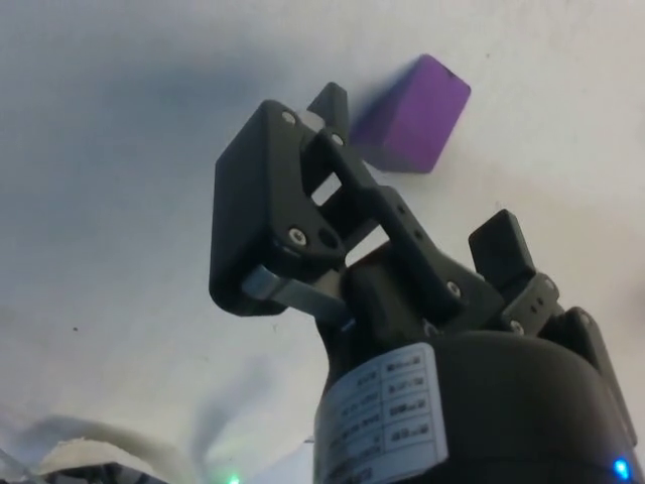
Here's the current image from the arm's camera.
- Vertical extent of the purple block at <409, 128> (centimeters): 3
